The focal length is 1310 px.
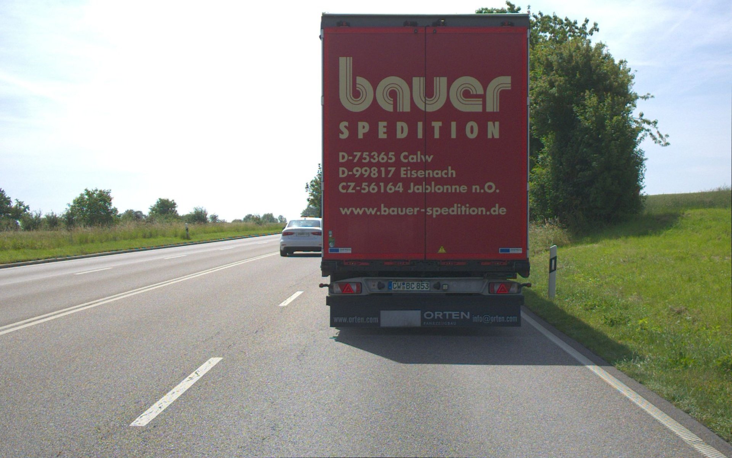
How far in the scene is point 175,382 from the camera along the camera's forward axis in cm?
1160

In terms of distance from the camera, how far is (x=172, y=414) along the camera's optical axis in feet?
32.3

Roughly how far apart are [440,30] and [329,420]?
7.08 metres

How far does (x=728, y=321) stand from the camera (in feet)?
61.1

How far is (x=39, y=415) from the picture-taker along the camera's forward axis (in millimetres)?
9784

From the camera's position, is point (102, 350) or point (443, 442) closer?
point (443, 442)

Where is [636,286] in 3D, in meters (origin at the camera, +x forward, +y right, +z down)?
(25.81, 5.39, 1.22)

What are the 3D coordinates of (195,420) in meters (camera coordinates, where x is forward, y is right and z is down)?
(9.55, -1.23, 1.42)

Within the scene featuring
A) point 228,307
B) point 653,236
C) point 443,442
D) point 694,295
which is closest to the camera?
point 443,442

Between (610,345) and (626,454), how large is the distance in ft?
23.0

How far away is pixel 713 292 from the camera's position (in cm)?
2356

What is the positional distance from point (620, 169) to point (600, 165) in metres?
1.70

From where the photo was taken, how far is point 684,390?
448 inches

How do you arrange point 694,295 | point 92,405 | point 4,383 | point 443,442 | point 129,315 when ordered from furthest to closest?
1. point 694,295
2. point 129,315
3. point 4,383
4. point 92,405
5. point 443,442

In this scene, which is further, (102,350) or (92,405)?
(102,350)

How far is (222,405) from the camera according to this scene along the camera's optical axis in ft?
33.7

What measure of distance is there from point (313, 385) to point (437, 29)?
5.61 meters

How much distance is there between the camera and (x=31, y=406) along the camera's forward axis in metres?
10.2

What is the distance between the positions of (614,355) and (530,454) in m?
6.09

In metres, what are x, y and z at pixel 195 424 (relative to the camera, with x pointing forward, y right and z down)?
(9.26, -1.19, 1.41)

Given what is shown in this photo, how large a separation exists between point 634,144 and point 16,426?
35.7m

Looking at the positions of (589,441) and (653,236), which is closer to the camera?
(589,441)

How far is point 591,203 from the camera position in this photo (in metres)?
44.0
